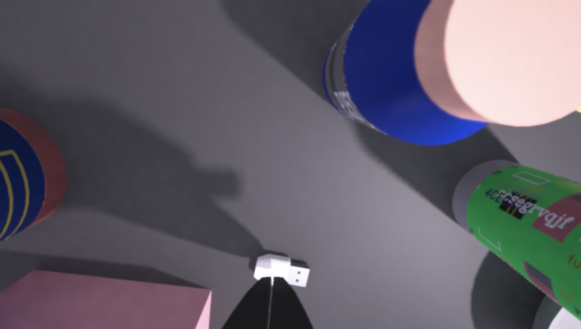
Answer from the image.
Input: Camera distance of the spot at (29, 5)?
A: 15.5 cm
B: 7.6 cm
Output: A
Input: depth from camera for the USB stick at pixel (281, 269)
A: 17.8 cm
B: 26.0 cm
C: 12.2 cm
Output: A
Input: So how far away from us is the spot at (207, 262) in this picture?
A: 134.1 cm
B: 69.5 cm
C: 18.7 cm
D: 36.0 cm
Output: C
Input: Range to the bottle at pixel (456, 66)?
A: 5.2 cm
B: 8.7 cm
C: 14.7 cm
Output: A
Input: Compute the depth of the spot at (199, 268) in camera coordinates.
A: 9.1 cm
B: 2.1 cm
C: 4.4 cm
D: 18.8 cm
Output: D
Input: Not the pixel distance, the real one: how far is the USB stick at pixel (281, 269) from the spot at (207, 262)?
A: 2.4 cm
B: 1.3 cm
C: 4.6 cm
D: 0.7 cm
Output: C
Input: Depth estimate for the spot at (103, 229), please.
A: 18.2 cm
B: 5.1 cm
C: 2.7 cm
D: 9.7 cm
Output: A
Input: Taking 10 cm as the threshold, is the spot at (391, 151) beyond it from the camera?
A: No
B: Yes
Output: B
